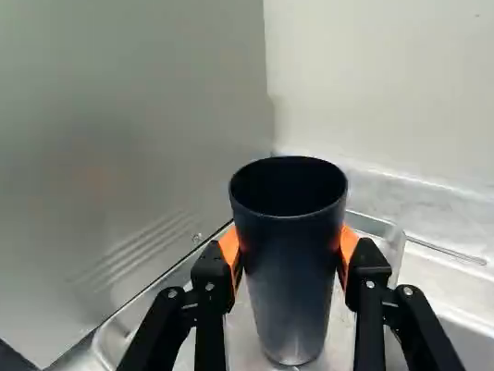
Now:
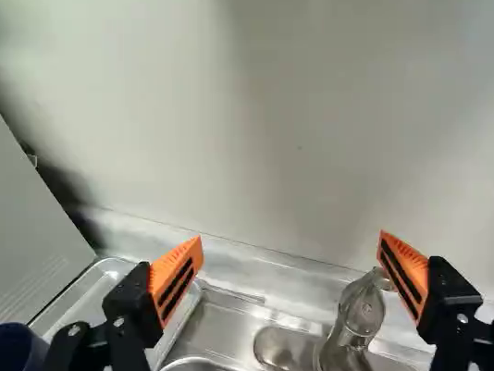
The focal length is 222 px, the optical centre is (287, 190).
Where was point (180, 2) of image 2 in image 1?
out of view
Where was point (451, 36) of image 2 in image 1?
out of view
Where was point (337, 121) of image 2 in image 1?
out of view
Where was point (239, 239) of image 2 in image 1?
[462, 173]
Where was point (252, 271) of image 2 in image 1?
[477, 217]
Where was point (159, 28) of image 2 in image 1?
out of view
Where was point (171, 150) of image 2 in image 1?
[426, 40]
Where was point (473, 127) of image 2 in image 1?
out of view
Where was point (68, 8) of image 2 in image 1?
out of view
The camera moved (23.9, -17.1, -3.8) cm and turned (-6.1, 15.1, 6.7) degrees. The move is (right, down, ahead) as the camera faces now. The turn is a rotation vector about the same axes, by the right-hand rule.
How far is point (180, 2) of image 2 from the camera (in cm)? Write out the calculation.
Match in image 1: out of view, so can't triangulate
Estimated depth ≈ 20.7 cm
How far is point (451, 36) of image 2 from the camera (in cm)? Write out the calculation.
Match in image 1: out of view, so can't triangulate
Estimated depth ≈ 17.4 cm
